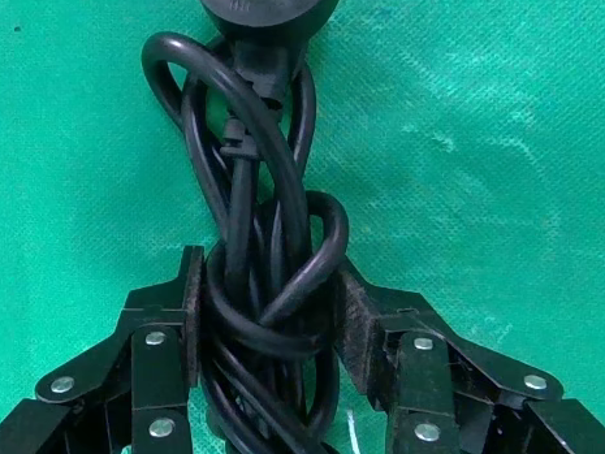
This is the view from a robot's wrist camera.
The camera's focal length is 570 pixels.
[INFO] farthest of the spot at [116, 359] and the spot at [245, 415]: the spot at [245, 415]
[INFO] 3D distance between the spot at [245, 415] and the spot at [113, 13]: 11.7 cm
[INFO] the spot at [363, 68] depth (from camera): 16.3 cm
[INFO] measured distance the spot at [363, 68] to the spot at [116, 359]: 10.3 cm
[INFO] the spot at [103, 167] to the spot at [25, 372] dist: 7.3 cm
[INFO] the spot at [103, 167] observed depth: 16.4 cm
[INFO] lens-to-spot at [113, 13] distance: 15.7 cm
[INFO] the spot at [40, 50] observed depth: 15.8 cm
